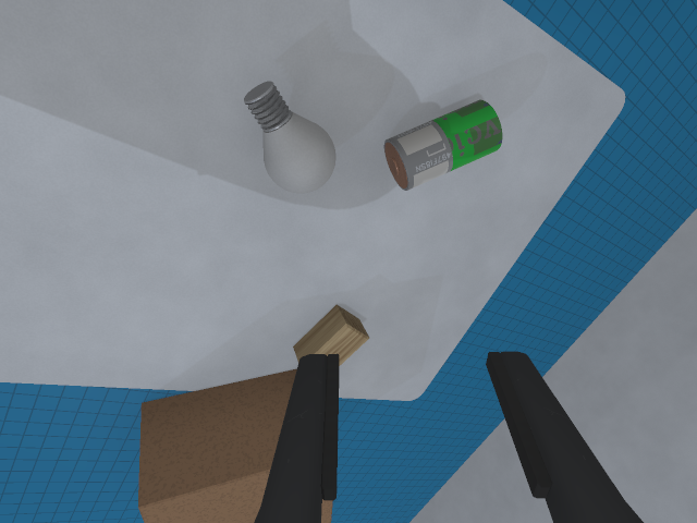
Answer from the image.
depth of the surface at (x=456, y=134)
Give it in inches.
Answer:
7.9 inches.
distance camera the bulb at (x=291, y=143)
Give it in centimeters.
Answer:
17.3 centimeters.
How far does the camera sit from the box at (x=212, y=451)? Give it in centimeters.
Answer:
23.2 centimeters.
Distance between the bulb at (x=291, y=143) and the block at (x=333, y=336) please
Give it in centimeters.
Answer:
12.0 centimeters.
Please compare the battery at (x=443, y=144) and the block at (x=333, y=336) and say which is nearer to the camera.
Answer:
The battery.
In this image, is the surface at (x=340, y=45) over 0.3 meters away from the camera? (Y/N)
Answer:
N.
